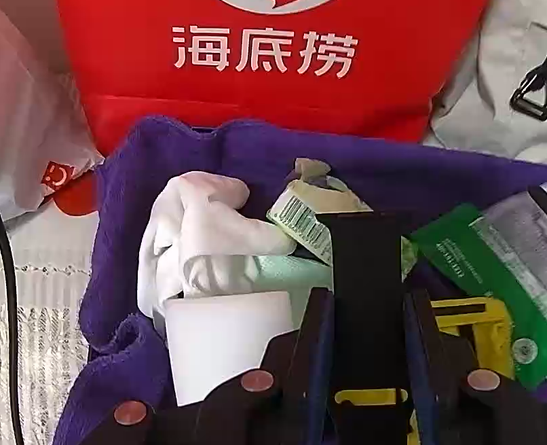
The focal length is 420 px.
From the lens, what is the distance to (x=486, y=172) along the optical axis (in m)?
0.258

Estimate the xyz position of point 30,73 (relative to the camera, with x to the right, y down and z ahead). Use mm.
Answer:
(-149, -81, 206)

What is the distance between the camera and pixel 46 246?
229 mm

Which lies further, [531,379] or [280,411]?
[531,379]

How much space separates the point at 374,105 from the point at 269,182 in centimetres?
7.9

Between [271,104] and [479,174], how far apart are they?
0.149 metres

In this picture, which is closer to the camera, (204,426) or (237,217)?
(204,426)

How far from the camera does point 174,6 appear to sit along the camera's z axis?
17.7 centimetres

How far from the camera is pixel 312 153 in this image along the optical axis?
24.9 centimetres

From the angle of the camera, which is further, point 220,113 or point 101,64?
point 220,113

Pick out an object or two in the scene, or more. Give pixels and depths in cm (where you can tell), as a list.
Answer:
- white foam block (224, 342): 14.9 cm
- black cable (2, 236)
- white glove (197, 226): 17.5 cm

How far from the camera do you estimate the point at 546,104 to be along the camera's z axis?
0.758 feet

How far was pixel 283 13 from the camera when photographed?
0.182 meters

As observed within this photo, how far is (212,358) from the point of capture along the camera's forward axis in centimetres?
14.7

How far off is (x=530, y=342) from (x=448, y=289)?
6.2 cm

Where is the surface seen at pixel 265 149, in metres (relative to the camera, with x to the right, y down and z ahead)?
(-0.005, -0.043, 0.246)

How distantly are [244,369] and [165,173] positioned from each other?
0.434 feet

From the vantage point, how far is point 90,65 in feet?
0.678
